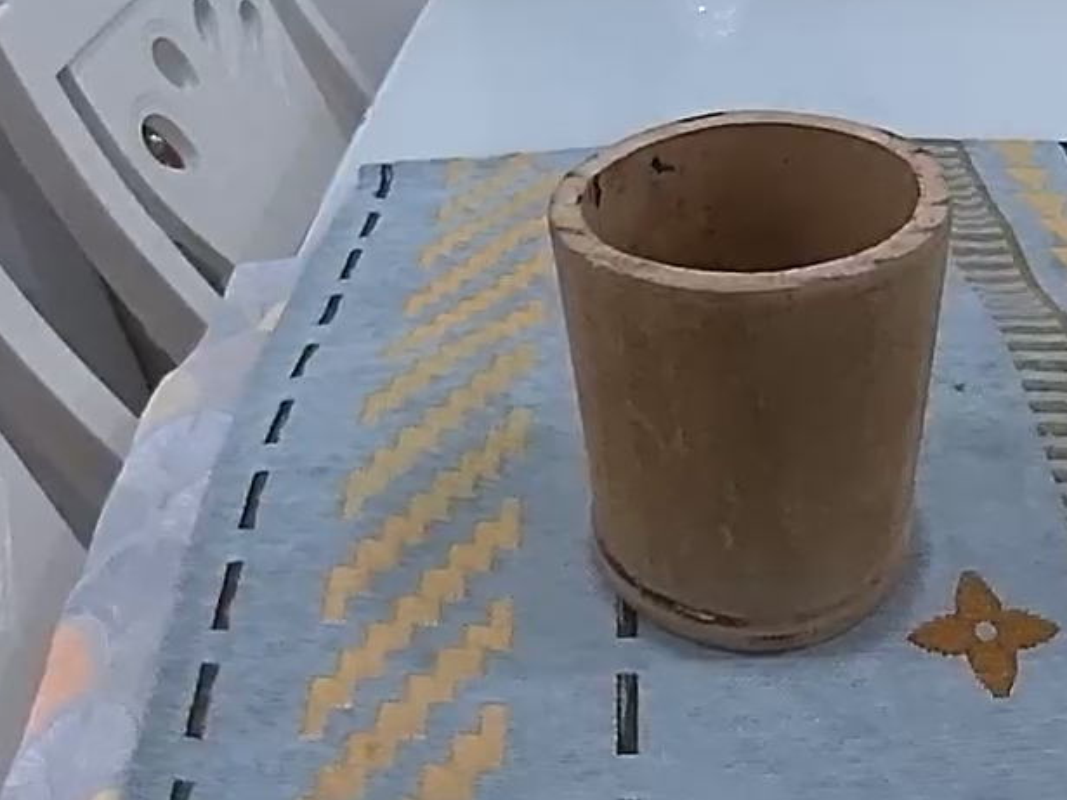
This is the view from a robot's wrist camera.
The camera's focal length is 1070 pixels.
- How much does the brown bamboo holder at (792, 328) measure along its longest side? Answer in m.
- 0.148 m.
- Do you know how wide the brown bamboo holder at (792, 328) is? Answer in m.
- 0.086 m.
